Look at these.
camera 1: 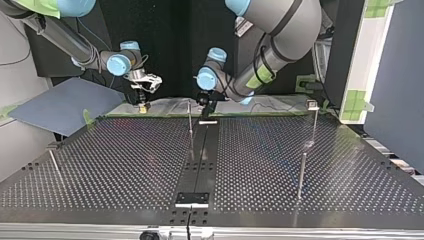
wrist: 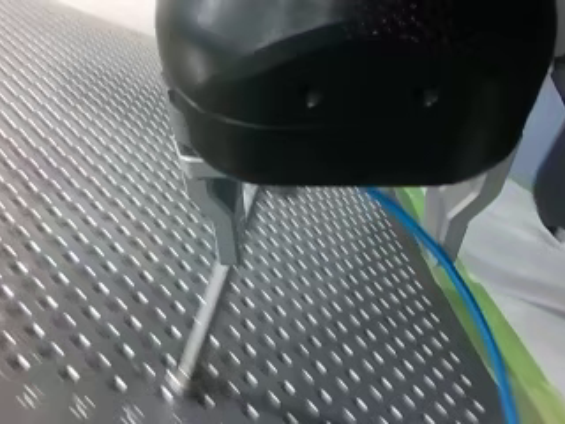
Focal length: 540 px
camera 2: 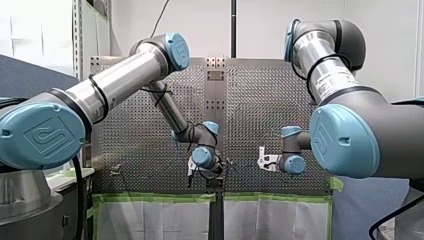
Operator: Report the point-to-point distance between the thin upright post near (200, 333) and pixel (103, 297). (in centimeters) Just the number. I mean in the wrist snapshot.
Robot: 7
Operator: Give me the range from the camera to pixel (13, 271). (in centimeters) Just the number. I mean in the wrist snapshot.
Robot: 27
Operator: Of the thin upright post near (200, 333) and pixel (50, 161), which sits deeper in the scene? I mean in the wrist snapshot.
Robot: pixel (50, 161)
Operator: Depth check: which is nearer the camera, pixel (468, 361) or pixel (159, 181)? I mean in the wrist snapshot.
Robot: pixel (468, 361)
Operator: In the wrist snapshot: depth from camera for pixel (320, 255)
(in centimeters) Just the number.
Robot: 40
